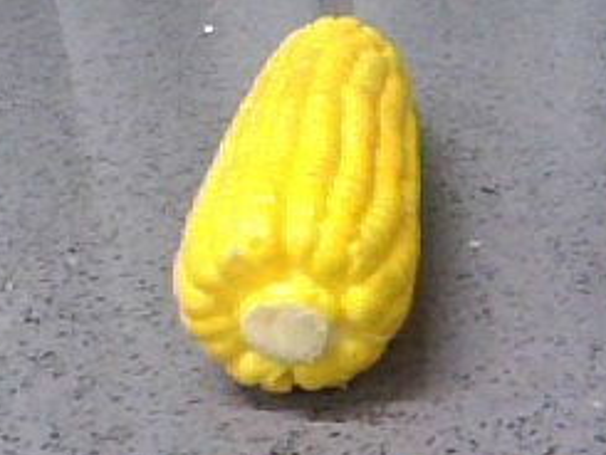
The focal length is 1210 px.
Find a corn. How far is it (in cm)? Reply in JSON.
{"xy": [305, 208], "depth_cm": 24.3}
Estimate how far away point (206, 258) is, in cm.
24.2
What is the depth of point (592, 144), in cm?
38.0
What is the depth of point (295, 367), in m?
0.248
